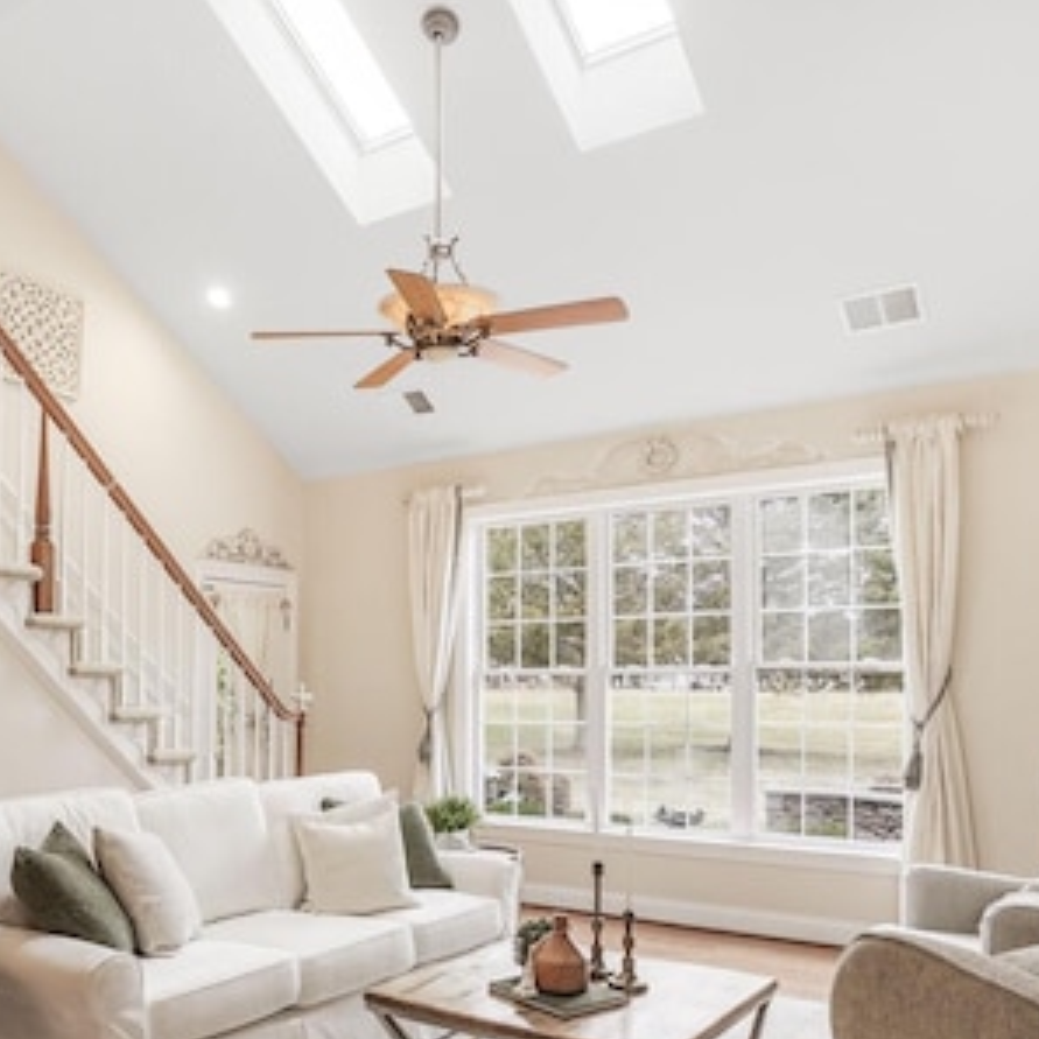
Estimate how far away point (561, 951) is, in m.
2.912
